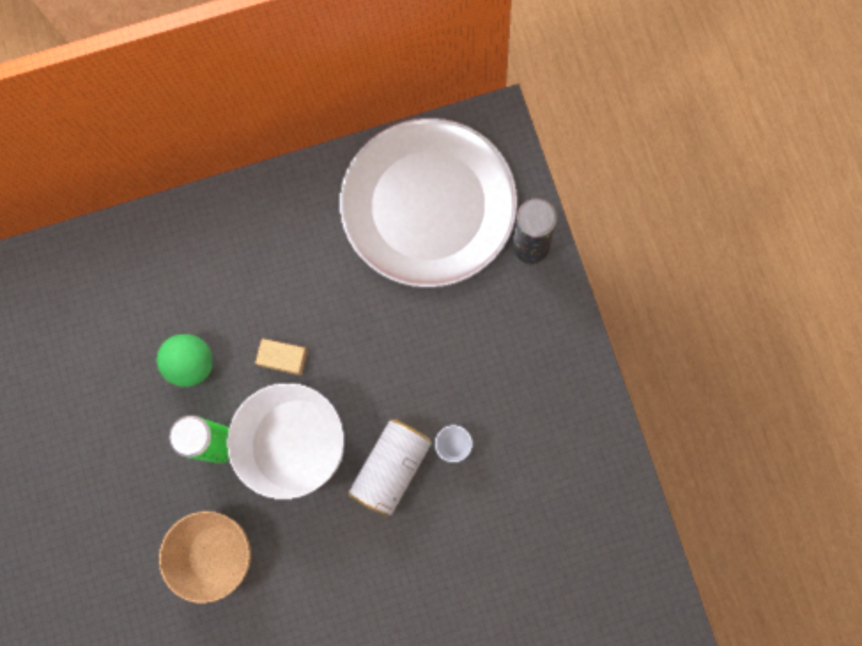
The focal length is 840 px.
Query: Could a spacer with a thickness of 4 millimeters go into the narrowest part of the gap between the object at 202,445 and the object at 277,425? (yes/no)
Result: Yes
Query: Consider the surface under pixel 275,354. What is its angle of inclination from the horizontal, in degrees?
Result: 0
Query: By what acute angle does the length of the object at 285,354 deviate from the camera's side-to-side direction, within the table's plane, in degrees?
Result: 13
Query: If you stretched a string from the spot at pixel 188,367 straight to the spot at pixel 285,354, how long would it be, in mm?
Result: 133
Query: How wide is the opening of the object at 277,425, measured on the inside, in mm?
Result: 151
